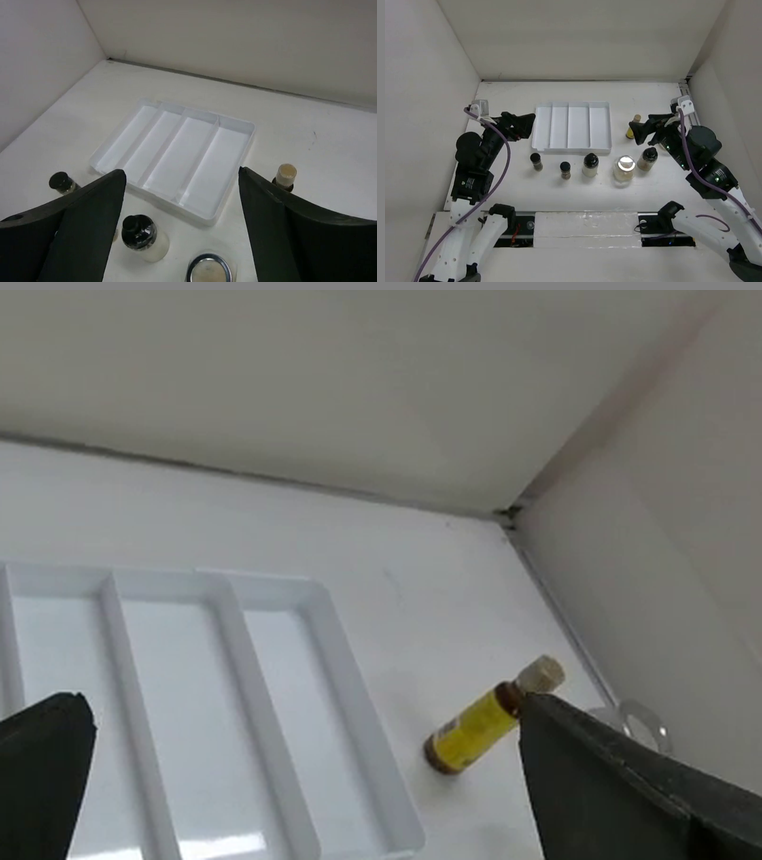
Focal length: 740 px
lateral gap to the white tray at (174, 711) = 115 mm to the left
